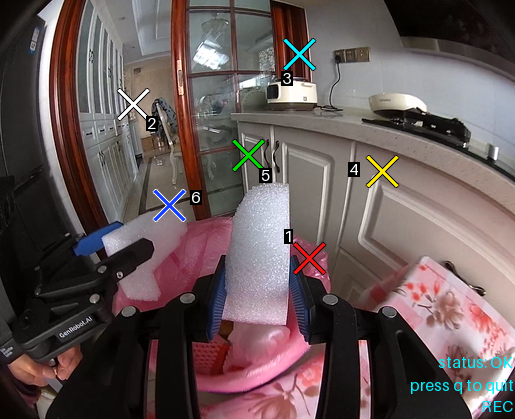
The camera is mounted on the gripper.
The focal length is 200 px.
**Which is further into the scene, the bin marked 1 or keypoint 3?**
keypoint 3

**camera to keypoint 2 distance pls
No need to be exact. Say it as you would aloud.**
three hundred sixty-six centimetres

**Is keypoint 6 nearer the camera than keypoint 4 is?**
nope

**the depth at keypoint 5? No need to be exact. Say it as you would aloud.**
one hundred one centimetres

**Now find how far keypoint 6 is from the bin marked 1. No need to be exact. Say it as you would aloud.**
one hundred ninety-four centimetres

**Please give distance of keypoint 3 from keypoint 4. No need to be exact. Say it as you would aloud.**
one hundred nineteen centimetres

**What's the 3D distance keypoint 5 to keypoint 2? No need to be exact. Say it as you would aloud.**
four hundred sixty-nine centimetres

